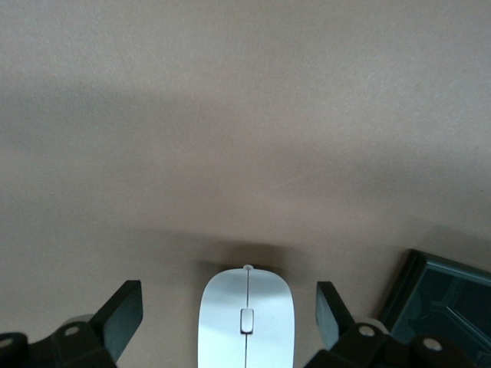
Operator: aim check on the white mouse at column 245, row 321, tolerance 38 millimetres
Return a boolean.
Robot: True
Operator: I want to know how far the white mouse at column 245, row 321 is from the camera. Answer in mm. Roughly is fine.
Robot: Roughly 166 millimetres
